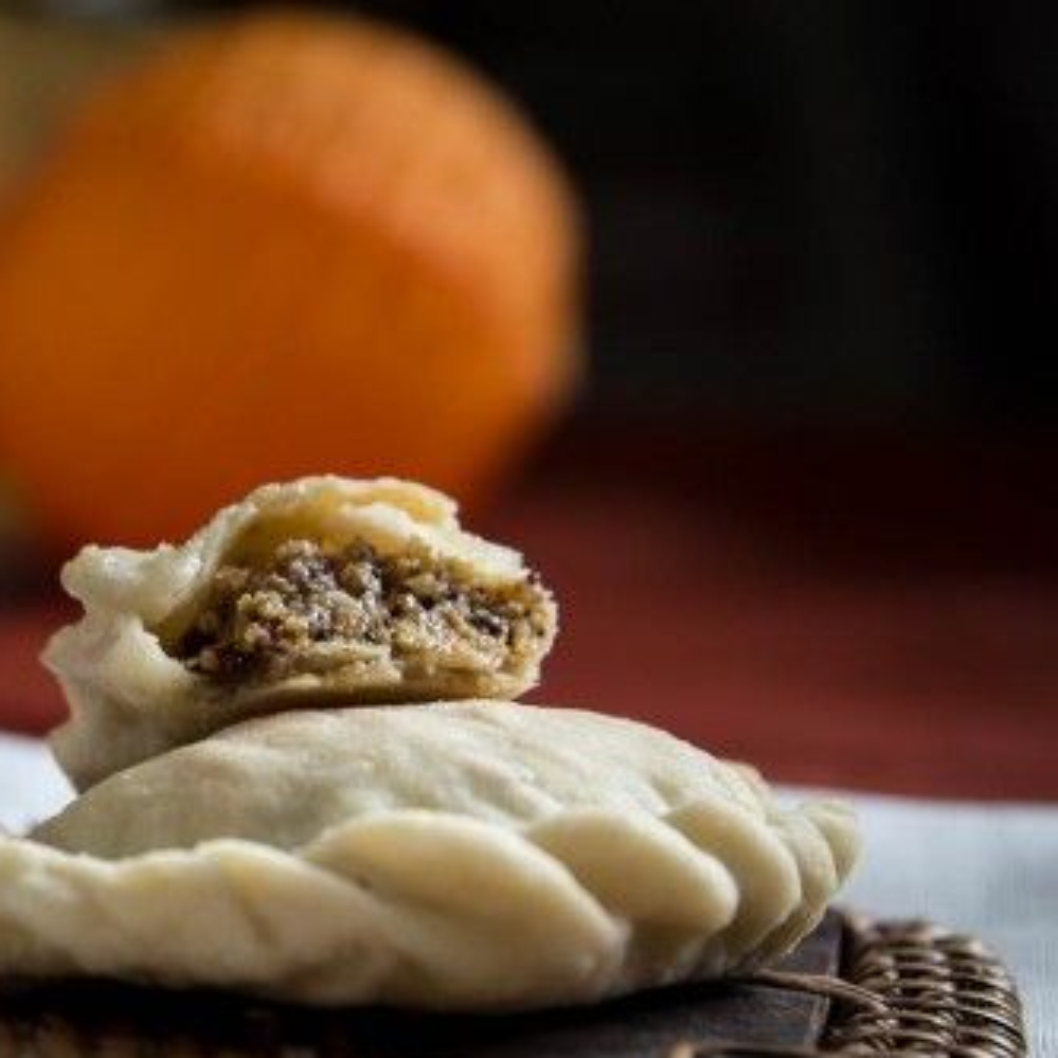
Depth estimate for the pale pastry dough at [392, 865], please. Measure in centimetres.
35.6 centimeters
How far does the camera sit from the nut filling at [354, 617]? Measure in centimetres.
39.8 centimeters
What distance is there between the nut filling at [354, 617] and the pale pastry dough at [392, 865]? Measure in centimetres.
4.7 centimeters
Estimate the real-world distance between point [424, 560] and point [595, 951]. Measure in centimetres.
6.2 centimeters
